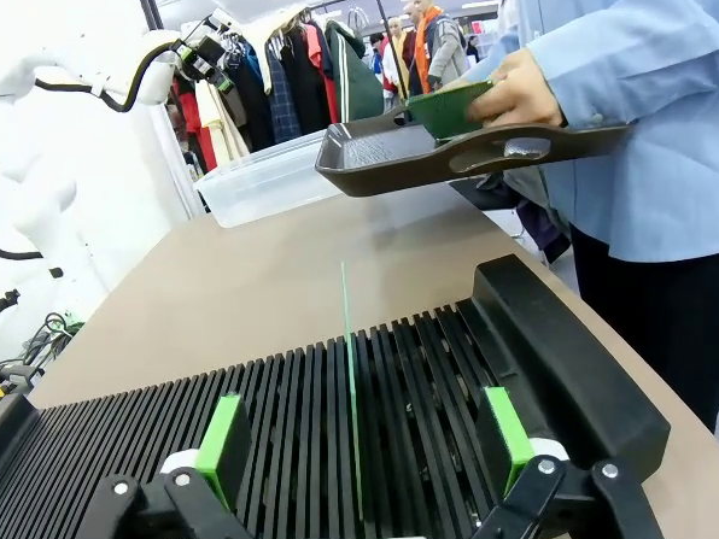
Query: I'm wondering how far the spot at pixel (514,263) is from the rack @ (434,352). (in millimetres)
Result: 80 millimetres
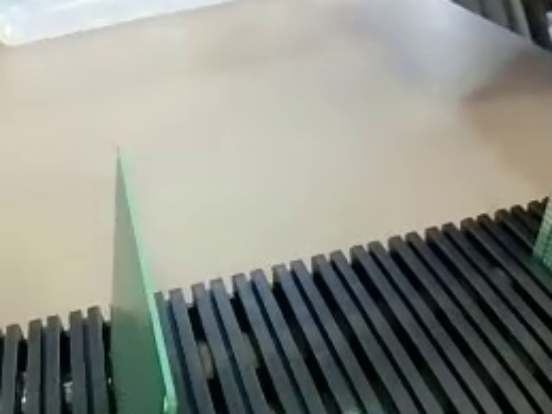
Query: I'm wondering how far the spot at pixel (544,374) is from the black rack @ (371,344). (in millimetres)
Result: 57 millimetres
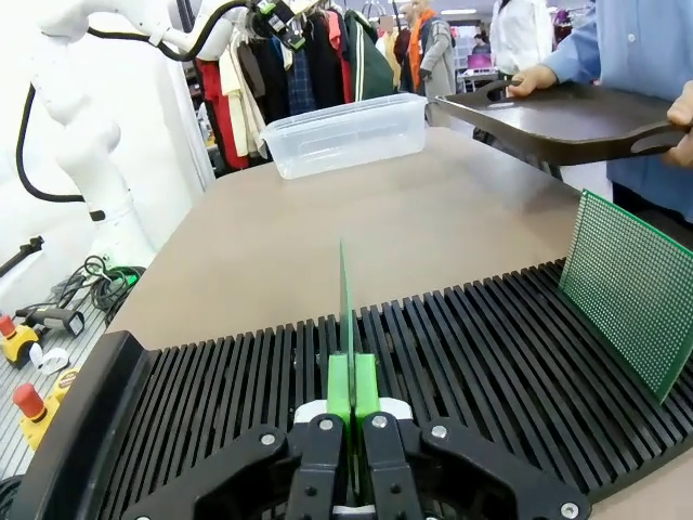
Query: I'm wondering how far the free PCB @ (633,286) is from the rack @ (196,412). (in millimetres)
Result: 268 millimetres
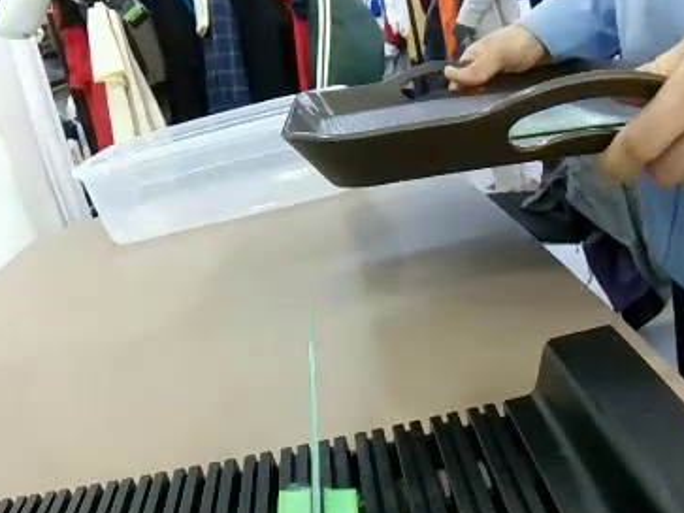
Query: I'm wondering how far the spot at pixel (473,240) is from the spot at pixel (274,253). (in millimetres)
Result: 182 millimetres
